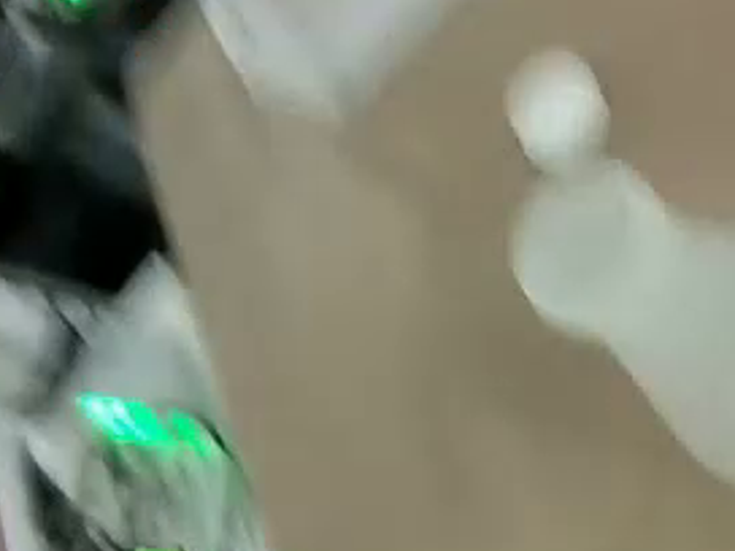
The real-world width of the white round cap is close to 5.4 cm.
